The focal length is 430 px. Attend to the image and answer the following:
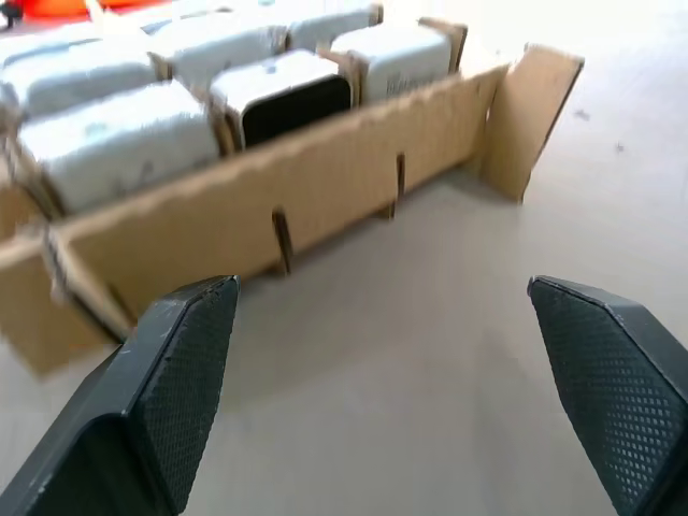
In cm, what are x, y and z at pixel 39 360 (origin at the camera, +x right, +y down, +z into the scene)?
(-6.8, 2.2, 9.3)

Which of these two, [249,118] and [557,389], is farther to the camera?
[249,118]

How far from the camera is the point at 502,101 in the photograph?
144 millimetres

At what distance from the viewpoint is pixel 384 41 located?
14.3 cm

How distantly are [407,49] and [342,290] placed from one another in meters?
0.082

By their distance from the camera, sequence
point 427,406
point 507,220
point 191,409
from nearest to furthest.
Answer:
point 191,409 → point 427,406 → point 507,220

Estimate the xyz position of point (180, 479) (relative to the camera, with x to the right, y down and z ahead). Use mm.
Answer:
(-27, 36, 69)

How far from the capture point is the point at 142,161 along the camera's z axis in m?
0.103

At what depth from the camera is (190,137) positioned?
109 millimetres

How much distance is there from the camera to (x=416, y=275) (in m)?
0.126

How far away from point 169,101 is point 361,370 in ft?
0.277

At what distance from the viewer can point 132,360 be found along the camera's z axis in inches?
2.44

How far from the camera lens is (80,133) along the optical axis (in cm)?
10.0

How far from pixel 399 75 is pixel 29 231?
11.3 cm

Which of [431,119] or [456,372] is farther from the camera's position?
[431,119]

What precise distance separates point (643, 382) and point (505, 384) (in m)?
0.034

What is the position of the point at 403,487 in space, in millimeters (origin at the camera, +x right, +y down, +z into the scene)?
(12, 45, 83)

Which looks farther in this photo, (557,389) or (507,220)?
(507,220)

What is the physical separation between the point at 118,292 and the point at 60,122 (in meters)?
0.048

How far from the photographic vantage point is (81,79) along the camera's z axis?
127mm

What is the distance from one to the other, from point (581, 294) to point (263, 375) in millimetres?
71

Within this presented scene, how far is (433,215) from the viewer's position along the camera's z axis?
0.484ft

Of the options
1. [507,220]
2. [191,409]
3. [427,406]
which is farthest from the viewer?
[507,220]
